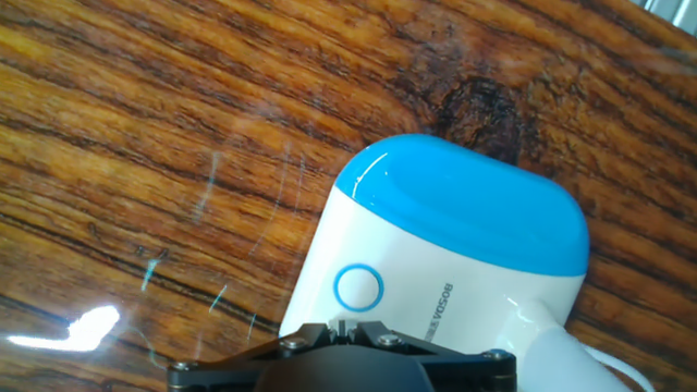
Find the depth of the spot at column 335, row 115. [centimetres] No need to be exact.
27
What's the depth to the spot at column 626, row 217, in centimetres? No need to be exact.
31
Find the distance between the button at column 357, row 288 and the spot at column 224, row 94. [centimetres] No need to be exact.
12
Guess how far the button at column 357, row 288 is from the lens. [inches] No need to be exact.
10
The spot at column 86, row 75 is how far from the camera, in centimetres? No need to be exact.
25
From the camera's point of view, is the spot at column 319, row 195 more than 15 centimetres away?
Yes
